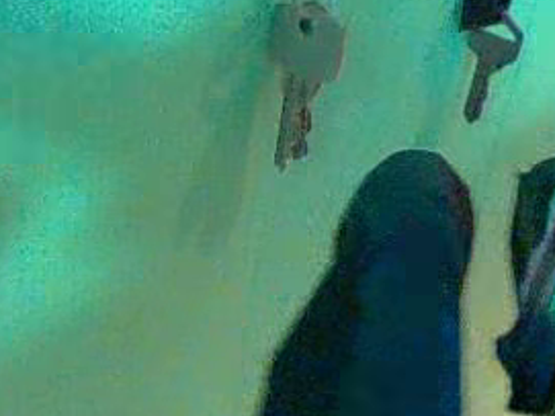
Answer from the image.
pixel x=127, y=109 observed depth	8.9 inches
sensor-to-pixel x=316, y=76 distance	9.6 inches
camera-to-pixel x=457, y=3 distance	11.4 inches
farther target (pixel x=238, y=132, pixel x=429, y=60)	pixel x=429, y=60
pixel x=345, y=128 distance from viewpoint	11.1 inches
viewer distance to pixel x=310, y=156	10.9 inches
